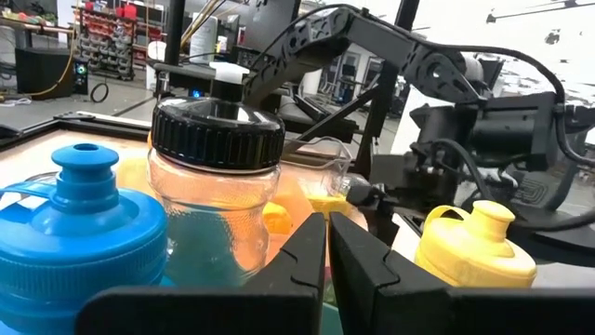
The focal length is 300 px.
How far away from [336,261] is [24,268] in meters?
0.084

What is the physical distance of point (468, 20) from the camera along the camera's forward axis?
425.7cm

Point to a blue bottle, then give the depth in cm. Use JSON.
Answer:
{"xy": [78, 219], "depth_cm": 8.8}

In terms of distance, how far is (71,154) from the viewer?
85 millimetres

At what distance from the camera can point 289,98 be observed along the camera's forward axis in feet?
4.354

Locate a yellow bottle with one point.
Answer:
(475,247)

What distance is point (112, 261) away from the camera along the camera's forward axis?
8.7cm

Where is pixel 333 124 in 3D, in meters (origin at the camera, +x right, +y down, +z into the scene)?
(0.088, -0.122, 0.798)

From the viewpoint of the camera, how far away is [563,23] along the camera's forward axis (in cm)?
399.1

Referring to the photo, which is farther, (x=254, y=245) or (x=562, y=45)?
(x=562, y=45)

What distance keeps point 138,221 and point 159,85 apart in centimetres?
114.8

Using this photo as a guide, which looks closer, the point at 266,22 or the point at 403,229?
the point at 403,229

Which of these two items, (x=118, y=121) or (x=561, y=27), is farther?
(x=561, y=27)

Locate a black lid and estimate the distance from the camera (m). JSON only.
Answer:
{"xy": [216, 136], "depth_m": 0.132}

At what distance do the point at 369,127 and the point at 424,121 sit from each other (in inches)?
17.66

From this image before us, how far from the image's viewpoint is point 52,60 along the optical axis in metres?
3.811

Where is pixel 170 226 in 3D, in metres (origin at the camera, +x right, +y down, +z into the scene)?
(-0.065, 0.028, 0.151)

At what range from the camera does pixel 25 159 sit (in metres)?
0.491

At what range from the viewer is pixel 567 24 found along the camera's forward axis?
3.977 m

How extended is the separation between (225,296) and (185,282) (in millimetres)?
138
